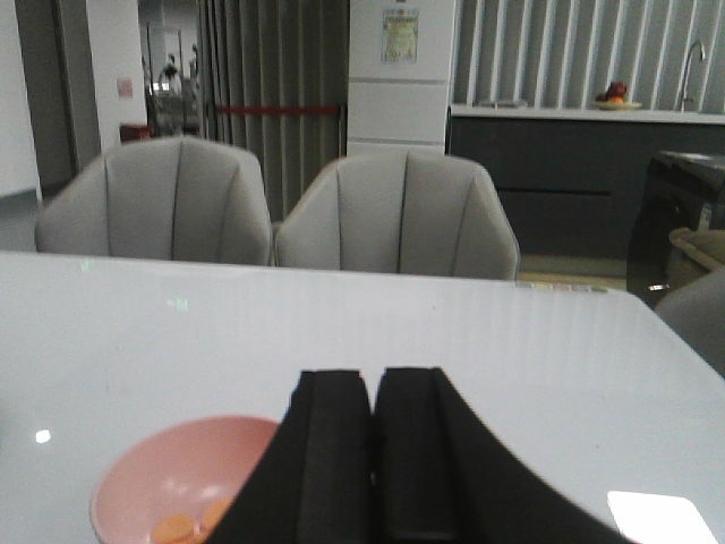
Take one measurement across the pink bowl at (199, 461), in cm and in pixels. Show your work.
True span ~ 6.3 cm
Edge pixels: (164, 431), (202, 512)
Span in pixels = sqrt((202 - 164)**2 + (512 - 431)**2) = 89 px
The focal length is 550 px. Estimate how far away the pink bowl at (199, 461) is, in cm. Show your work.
Depth = focal length * true span / span in pixels = 550 * 6.3 / 89 = 38.9 cm
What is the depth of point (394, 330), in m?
0.683
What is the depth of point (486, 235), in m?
1.031
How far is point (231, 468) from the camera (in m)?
0.416
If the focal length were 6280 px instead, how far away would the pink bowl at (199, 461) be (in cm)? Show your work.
Depth = focal length * true span / span in pixels = 6280 * 6.3 / 89 = 444.5 cm
